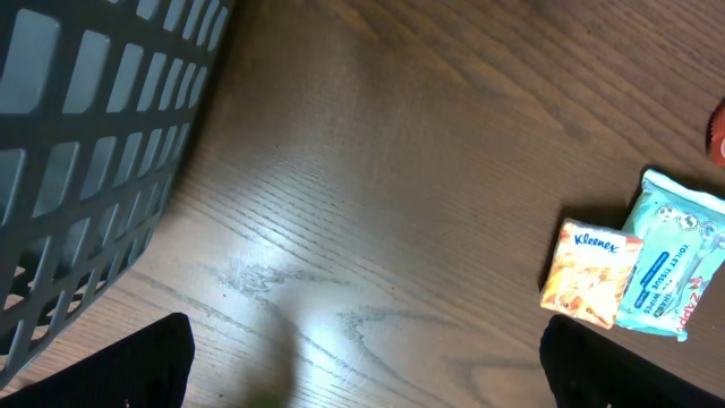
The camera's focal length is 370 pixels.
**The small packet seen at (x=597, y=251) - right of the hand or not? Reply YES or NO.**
YES.

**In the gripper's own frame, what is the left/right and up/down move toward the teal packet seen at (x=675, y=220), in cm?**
24.2 cm right; 6.3 cm down.

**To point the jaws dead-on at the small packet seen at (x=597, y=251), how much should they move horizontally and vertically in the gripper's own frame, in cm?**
17.9 cm right; 8.3 cm down.

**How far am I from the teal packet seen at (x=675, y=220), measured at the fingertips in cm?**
30.7 cm.

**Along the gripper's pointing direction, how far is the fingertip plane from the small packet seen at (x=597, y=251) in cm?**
16.7 cm.

